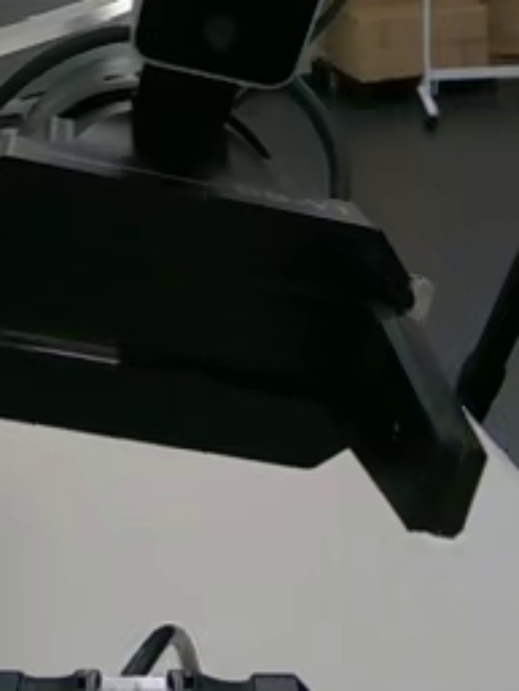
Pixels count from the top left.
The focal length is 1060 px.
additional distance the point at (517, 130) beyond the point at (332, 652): 3.788 metres
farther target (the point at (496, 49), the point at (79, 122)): the point at (496, 49)
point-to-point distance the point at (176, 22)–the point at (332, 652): 0.521 metres
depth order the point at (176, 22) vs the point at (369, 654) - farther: the point at (369, 654)
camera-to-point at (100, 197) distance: 0.239 metres
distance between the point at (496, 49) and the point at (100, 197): 4.857 metres
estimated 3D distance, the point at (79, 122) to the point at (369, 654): 0.486 metres
